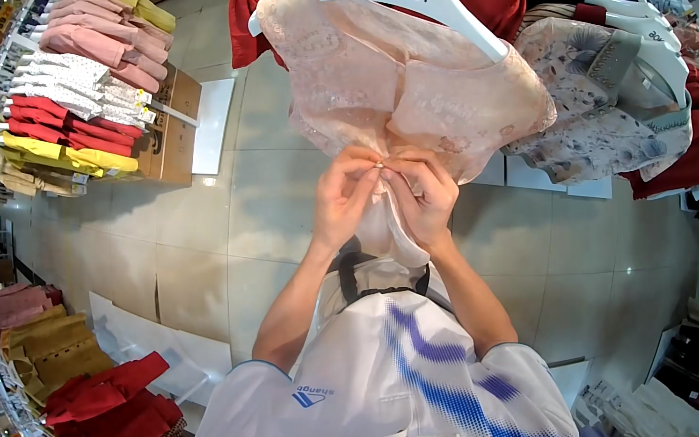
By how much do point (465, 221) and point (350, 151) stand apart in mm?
1273

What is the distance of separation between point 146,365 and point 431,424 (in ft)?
4.007

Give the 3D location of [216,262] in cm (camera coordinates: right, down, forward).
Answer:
(-79.5, 26.7, 157.7)

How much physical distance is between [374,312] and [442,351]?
124mm

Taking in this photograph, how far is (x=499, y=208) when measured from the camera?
4.634 ft

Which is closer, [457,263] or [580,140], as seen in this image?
[457,263]

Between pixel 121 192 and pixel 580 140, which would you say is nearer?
pixel 580 140

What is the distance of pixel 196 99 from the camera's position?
153.5 centimetres

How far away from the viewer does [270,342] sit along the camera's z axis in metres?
0.380

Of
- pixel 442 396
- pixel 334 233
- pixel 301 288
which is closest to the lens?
pixel 442 396

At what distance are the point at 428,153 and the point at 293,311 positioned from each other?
27.1cm

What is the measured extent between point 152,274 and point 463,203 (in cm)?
203.5

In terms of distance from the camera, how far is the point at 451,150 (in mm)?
363

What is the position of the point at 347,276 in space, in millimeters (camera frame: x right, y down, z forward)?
(-4, 115, 560)

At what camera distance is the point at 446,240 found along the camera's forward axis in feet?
1.168

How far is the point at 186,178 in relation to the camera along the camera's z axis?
151.0 cm

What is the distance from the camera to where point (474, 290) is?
0.364m

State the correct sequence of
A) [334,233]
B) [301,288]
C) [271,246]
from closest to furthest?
[334,233]
[301,288]
[271,246]

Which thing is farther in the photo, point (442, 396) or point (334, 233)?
point (334, 233)

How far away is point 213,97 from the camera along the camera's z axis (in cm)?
157.4

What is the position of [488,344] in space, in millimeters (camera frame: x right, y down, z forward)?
(211, 194, 372)

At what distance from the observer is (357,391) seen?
0.847 feet

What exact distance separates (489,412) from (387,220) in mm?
261
